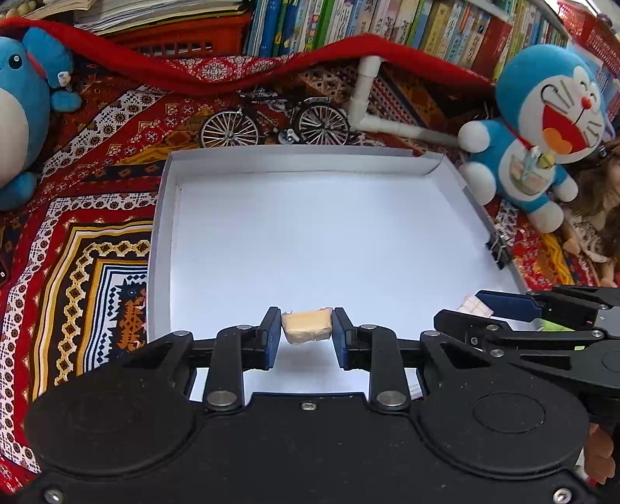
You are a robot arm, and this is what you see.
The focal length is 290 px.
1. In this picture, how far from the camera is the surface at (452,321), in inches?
Maybe 6.3 inches.
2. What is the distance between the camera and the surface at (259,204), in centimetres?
Close to 25.0 centimetres.
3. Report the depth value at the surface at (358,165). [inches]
11.5 inches.
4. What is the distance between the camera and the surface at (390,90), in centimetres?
Its depth is about 36.0 centimetres.
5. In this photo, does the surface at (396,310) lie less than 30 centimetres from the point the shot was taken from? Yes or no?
Yes.
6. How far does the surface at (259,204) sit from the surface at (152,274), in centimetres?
Just about 11.7 centimetres.
